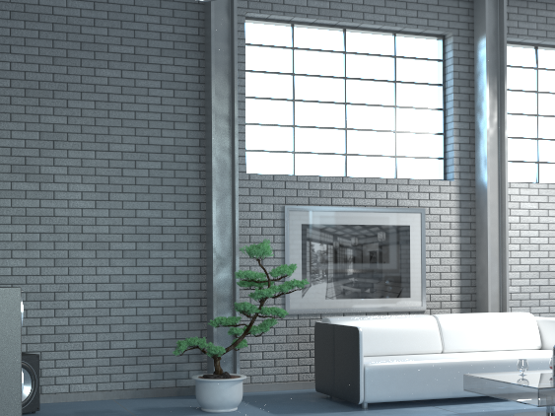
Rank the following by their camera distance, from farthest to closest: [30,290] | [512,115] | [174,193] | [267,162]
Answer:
[512,115]
[267,162]
[174,193]
[30,290]

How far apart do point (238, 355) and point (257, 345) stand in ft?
1.39

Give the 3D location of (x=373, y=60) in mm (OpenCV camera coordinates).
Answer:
(945, -1456, 8854)

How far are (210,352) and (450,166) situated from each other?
3519 millimetres

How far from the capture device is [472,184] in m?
8.94

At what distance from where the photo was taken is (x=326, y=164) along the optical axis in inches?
338

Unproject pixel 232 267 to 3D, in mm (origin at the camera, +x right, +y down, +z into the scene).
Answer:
(-403, 529, 7725)

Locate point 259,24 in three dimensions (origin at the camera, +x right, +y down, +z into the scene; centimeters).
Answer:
(-17, -174, 844)

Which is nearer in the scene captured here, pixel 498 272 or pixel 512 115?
pixel 498 272

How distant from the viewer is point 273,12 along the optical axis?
27.2 feet

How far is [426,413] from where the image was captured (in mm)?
6678

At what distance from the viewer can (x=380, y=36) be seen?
29.2 feet

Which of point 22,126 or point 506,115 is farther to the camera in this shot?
point 506,115

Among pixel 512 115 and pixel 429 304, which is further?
pixel 512 115

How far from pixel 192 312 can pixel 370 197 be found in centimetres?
208

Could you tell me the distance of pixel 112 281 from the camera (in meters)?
7.55

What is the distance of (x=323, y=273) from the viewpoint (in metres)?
8.26

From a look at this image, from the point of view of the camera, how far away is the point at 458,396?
23.4ft

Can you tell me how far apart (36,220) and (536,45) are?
5553mm

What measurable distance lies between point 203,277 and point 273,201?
3.21ft

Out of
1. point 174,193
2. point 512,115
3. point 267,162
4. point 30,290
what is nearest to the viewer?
point 30,290

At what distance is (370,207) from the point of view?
27.8ft

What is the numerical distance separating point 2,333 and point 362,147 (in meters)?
6.40
